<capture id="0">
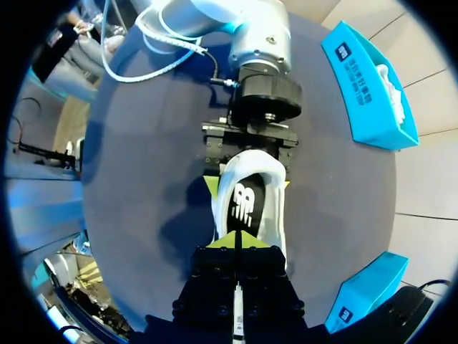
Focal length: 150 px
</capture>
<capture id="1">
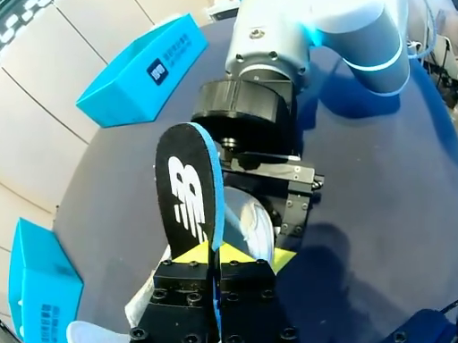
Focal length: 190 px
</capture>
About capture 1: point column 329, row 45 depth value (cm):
16.5
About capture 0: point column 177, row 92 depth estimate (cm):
23.3
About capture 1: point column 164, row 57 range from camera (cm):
39.5
